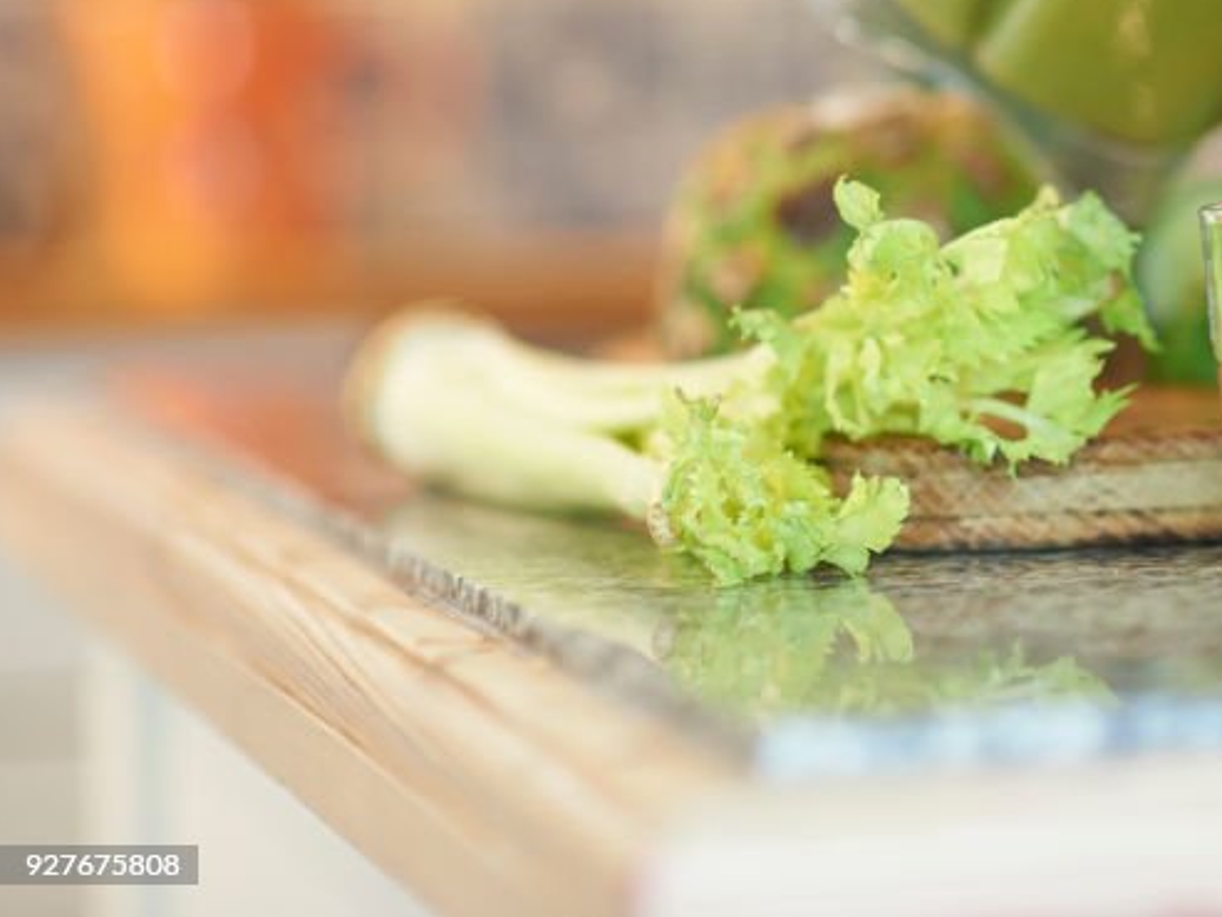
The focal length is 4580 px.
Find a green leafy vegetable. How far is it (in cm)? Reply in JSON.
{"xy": [777, 395], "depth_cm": 103.0}
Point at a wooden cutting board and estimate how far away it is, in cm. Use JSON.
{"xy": [1215, 501], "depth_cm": 104.0}
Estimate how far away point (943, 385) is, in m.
1.018
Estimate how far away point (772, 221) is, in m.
1.215
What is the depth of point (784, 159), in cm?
122.5
